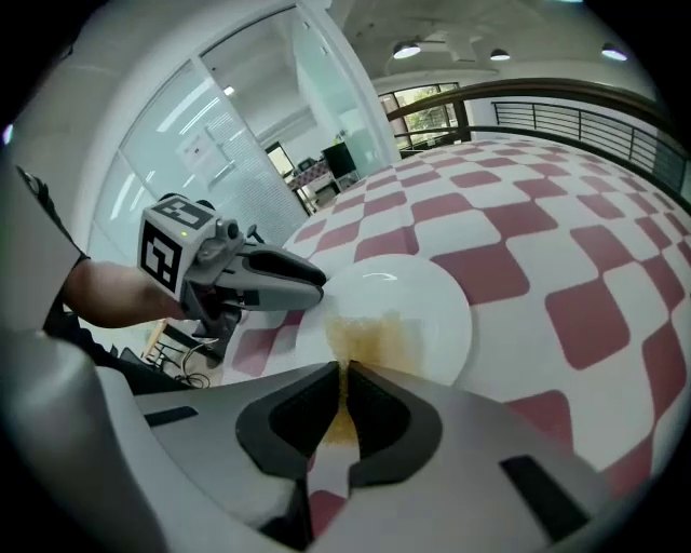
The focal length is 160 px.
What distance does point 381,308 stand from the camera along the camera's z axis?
145 mm

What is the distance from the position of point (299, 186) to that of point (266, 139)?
1.722m

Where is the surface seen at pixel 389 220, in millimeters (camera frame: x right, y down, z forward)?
(67, -90, 241)

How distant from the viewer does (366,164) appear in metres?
1.645

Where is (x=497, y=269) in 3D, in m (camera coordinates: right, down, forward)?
(0.136, -0.008, 0.115)

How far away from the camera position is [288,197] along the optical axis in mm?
1233

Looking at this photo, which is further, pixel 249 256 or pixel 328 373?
pixel 249 256

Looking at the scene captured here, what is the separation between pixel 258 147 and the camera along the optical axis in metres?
0.955

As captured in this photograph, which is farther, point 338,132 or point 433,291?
point 338,132

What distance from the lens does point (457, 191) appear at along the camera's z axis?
0.214 metres

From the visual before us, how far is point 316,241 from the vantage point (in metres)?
0.310

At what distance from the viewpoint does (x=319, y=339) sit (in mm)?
147

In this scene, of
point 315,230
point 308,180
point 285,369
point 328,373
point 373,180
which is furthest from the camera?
point 308,180

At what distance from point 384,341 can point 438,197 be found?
0.801ft

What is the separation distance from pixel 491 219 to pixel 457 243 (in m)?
0.064

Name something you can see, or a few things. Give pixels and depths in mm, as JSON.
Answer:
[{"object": "plate", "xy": [428, 292], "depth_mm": 129}, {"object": "sponge", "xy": [368, 336], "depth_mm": 113}]

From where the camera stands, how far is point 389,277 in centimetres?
16.0

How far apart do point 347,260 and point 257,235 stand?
3.807ft
